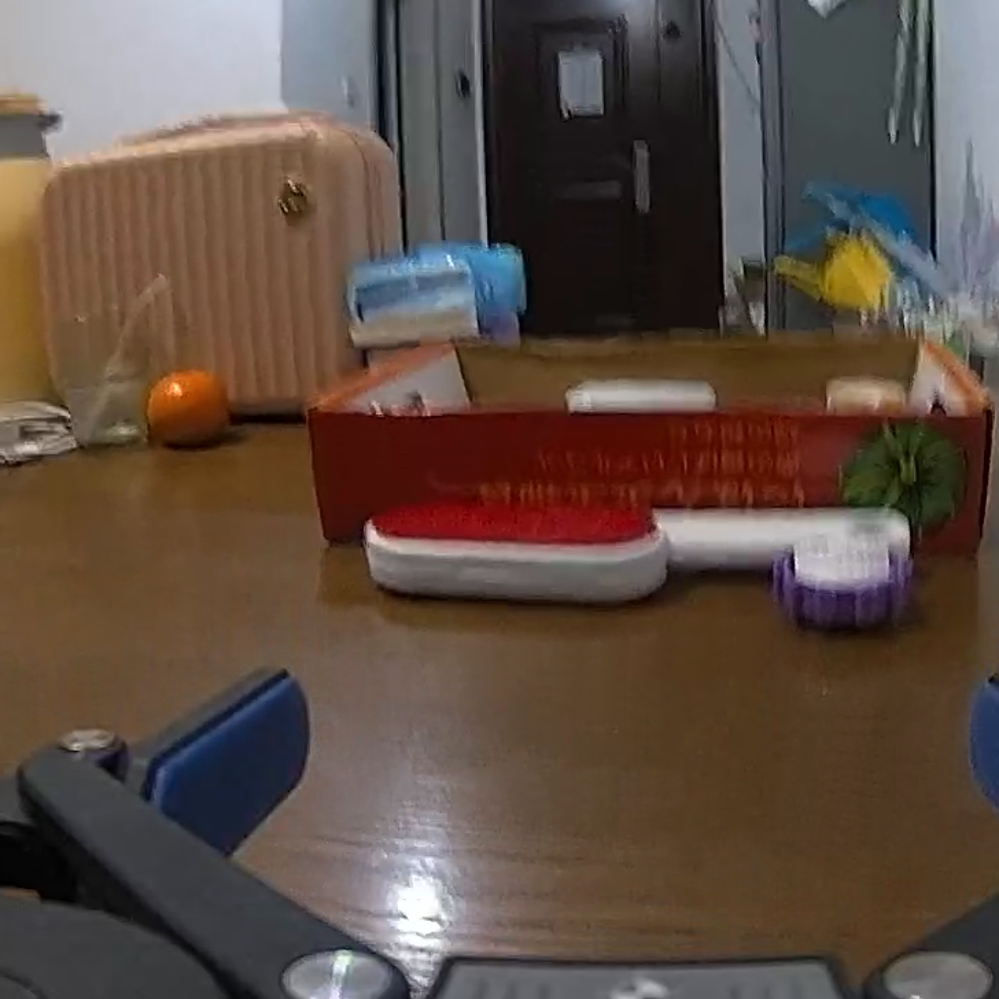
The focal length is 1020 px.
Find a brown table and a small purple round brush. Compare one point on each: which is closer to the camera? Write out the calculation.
Brown table: pixel (640, 767), depth ≈ 29.0 cm
Small purple round brush: pixel (843, 585), depth ≈ 36.9 cm
Depths: 29.0 < 36.9
Answer: brown table
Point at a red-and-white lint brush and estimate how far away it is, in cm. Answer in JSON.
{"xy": [516, 548], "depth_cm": 40.7}
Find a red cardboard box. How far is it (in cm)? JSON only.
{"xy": [640, 465], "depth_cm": 45.6}
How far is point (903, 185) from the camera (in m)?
3.103
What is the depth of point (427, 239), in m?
4.289
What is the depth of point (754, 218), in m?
4.835
